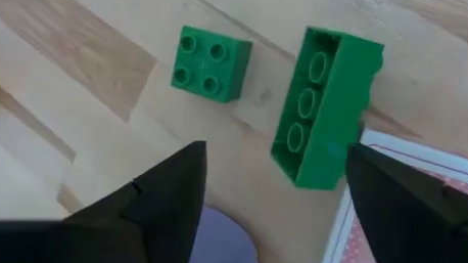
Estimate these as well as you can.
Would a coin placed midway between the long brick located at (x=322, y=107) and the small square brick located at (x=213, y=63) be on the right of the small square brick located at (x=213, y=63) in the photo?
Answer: yes
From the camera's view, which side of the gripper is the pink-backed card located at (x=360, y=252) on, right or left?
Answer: right
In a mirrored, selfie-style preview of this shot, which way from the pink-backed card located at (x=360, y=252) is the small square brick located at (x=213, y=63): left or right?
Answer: right
